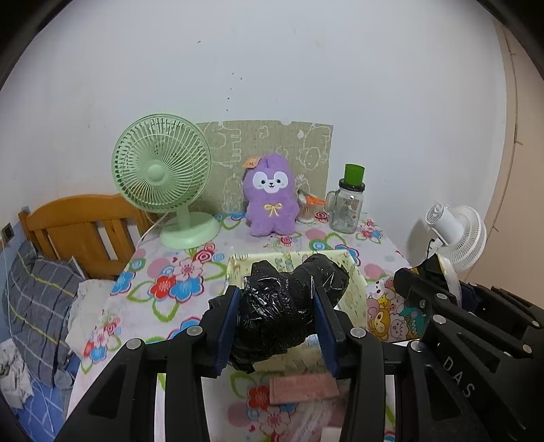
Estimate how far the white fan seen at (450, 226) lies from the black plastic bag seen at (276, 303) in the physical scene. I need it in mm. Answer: Around 779 mm, point to point.
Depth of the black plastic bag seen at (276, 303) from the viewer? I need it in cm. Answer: Depth: 10.5 cm.
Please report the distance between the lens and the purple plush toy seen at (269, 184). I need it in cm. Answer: The depth is 51.8 cm.
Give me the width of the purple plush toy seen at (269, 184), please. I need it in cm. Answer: I'd put it at 12.2 cm.
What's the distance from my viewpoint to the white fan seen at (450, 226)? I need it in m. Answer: Estimated at 0.553 m.
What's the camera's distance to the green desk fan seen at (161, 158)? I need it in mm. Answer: It's 326 mm away.
